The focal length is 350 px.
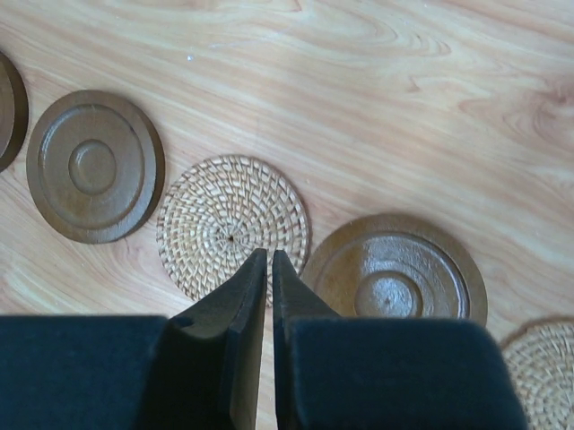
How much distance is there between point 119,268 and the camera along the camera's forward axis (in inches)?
10.21

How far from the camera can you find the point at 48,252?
0.894ft

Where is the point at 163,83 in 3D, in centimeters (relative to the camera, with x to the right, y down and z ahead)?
(-8.4, -9.0, 24.2)

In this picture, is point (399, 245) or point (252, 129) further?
point (252, 129)

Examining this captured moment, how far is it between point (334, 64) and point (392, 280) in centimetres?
13.7

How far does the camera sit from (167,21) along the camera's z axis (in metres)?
0.238

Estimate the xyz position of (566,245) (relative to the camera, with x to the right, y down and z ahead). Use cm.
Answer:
(16.0, 1.8, 19.5)

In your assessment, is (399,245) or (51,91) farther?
(51,91)

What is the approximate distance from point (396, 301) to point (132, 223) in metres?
0.183

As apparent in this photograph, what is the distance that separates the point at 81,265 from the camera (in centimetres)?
26.7

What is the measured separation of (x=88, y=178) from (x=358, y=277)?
203mm

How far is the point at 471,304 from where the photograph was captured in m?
0.199

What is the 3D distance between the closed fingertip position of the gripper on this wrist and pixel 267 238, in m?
0.078

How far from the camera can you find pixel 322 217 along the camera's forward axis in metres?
0.224

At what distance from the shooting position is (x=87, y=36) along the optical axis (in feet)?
0.828

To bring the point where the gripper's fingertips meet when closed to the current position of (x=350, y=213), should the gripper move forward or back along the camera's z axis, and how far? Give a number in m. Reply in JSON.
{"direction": "forward", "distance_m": 0.071}

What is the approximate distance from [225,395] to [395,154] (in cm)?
18.3

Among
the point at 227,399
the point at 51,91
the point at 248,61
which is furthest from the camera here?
the point at 51,91

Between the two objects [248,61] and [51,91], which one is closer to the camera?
[248,61]

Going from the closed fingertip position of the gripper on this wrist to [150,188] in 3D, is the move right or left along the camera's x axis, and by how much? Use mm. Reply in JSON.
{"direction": "left", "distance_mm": 86}

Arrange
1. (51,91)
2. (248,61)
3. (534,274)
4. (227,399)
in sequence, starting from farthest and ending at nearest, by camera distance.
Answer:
(51,91) → (248,61) → (534,274) → (227,399)

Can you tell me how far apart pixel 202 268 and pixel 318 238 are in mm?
82

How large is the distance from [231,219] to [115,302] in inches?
4.61

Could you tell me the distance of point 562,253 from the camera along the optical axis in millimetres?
196

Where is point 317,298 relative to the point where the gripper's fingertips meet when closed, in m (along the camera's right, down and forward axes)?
(0.015, 0.003, -0.058)

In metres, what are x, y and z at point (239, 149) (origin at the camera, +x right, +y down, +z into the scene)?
(-0.030, -0.043, 0.233)

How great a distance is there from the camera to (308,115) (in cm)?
22.2
